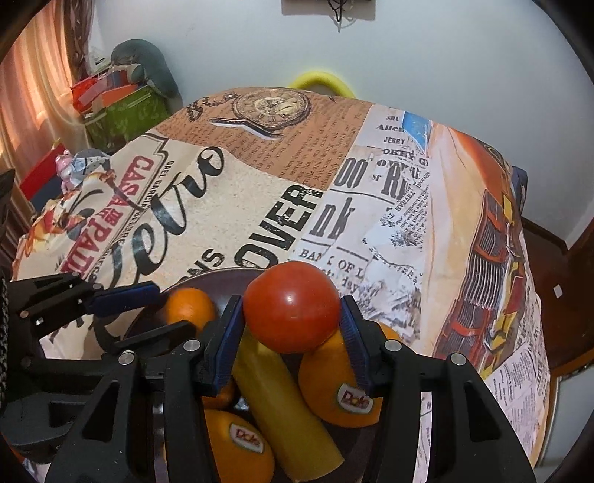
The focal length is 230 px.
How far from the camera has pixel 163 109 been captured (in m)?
1.136

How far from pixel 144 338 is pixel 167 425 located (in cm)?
6.8

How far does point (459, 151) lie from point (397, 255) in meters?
0.218

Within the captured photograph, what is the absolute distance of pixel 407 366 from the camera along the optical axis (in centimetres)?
6.2

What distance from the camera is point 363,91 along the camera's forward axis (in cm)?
85.8

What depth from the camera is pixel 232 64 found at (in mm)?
896

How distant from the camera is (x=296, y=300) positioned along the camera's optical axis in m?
0.100

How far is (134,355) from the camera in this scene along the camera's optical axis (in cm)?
6.4

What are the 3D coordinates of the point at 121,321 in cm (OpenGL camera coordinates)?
(-15.1, -6.7, -15.6)

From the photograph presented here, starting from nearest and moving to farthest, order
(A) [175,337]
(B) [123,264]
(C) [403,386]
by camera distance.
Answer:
(C) [403,386] < (A) [175,337] < (B) [123,264]

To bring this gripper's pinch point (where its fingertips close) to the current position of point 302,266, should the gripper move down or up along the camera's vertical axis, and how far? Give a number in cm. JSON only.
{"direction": "up", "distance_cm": 2.6}

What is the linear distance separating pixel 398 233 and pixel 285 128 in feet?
0.741

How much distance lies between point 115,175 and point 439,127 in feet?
1.681

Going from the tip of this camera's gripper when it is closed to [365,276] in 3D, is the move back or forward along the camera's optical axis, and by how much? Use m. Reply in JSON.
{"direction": "forward", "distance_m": 0.061}

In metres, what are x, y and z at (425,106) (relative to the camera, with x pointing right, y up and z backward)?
(0.631, 0.654, -0.787)

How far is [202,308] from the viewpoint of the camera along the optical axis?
134 mm

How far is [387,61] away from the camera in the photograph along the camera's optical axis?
69.6 cm

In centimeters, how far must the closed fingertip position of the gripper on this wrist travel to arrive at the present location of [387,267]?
10.5

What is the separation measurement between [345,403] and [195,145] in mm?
347

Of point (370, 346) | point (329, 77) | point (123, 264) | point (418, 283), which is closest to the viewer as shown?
point (370, 346)

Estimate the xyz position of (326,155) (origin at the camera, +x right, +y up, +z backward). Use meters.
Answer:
(0.048, 0.120, -0.287)

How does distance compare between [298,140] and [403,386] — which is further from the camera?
[298,140]

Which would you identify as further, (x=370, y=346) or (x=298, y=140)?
(x=298, y=140)

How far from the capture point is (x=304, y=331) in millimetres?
98

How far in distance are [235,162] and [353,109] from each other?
0.749 ft

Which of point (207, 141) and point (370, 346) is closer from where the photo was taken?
point (370, 346)

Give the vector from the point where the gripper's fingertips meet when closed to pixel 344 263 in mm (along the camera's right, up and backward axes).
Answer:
(46, 21, -69)
